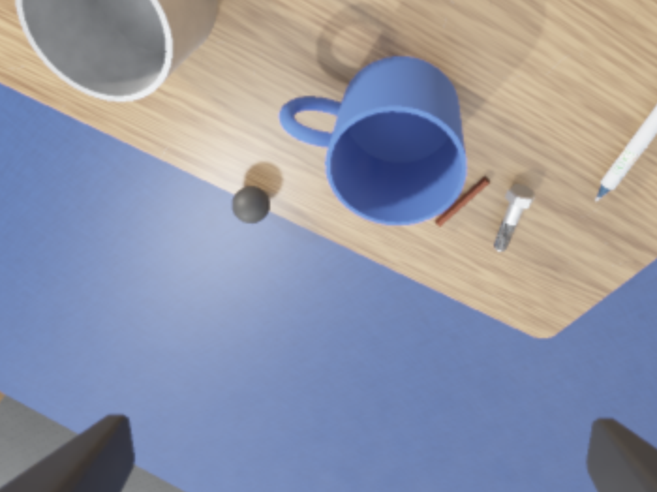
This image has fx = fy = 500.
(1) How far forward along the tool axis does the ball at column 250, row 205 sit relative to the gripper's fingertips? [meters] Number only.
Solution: 0.306
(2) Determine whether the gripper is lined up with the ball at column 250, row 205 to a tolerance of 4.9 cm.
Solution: no
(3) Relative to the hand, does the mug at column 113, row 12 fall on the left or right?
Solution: left
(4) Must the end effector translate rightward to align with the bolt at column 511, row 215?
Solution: yes
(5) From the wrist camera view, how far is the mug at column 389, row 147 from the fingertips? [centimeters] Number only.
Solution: 30.4
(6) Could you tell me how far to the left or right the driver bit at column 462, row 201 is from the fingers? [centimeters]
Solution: 8.0 right
